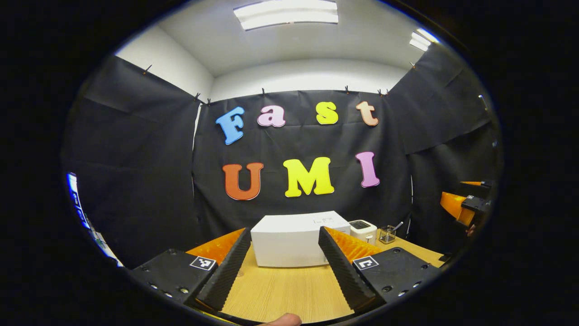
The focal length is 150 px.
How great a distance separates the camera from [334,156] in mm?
1013

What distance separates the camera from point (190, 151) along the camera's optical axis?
2.993 ft

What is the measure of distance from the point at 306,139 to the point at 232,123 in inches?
24.29

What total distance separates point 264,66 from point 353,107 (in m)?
1.295

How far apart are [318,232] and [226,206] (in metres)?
0.703

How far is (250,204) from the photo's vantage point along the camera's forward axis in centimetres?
93.2

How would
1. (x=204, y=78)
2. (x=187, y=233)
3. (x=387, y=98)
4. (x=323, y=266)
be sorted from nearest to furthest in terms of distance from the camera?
(x=323, y=266) → (x=187, y=233) → (x=387, y=98) → (x=204, y=78)

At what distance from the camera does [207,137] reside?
3.337ft

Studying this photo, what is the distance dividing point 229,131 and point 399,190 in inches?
56.43

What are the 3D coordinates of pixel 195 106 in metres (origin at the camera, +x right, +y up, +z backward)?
(-0.794, 0.578, -0.964)

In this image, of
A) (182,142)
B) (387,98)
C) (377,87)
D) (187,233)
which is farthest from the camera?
(377,87)

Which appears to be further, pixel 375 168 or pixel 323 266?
pixel 375 168

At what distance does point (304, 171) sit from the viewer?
99.4 cm

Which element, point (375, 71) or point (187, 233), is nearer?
point (187, 233)

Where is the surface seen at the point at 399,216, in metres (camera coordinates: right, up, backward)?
(0.874, -0.449, -0.807)

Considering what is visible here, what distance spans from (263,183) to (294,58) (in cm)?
193.7

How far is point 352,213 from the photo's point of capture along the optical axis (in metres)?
0.885

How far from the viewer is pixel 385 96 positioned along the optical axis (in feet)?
3.376

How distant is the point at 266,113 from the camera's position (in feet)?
3.606

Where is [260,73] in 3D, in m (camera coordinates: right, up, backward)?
(-0.328, 1.290, -1.426)

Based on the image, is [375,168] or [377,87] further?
[377,87]

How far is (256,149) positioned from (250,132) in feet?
0.544

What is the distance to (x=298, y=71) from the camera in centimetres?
141.4
